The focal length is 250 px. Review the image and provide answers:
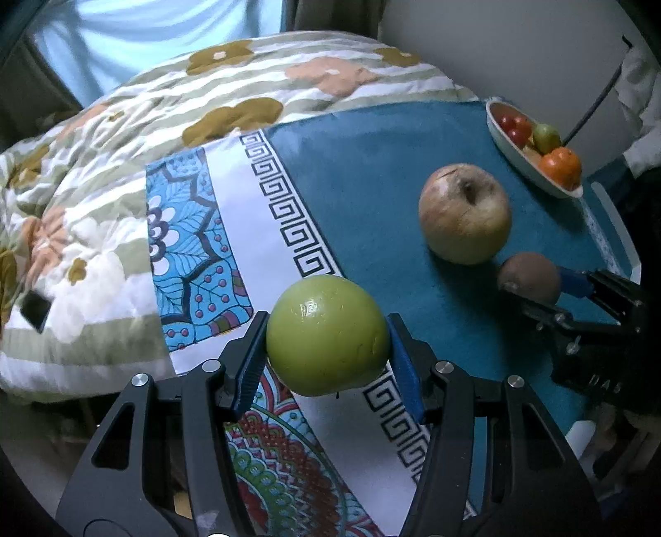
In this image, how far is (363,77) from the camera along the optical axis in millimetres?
671

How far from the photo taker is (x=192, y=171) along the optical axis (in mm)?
202

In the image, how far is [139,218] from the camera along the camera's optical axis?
175 millimetres

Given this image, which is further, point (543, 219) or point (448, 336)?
point (543, 219)

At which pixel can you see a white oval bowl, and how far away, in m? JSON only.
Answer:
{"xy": [517, 155], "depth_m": 0.231}

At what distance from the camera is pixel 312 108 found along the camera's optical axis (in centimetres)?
56.1

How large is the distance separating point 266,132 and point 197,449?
0.260m

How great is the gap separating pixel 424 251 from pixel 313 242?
3.33 inches

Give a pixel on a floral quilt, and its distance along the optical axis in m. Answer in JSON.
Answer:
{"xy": [124, 165], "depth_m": 0.448}

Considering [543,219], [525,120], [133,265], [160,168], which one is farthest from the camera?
[525,120]

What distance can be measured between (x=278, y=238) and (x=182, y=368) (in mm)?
113

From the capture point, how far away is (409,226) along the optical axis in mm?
196

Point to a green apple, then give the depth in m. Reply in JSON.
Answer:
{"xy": [326, 335], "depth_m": 0.086}

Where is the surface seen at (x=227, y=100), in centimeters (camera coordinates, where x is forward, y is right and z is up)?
(54.7, -26.9, 40.5)

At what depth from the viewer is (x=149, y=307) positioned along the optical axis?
5.63 inches

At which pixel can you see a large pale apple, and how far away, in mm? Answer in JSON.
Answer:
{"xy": [465, 213], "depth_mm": 140}

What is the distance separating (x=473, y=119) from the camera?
11.77 inches

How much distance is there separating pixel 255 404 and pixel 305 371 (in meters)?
0.075

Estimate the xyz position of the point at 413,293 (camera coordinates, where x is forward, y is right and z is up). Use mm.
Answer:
(171, 59, -28)

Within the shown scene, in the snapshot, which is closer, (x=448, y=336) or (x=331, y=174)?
(x=448, y=336)

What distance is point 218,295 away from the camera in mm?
156
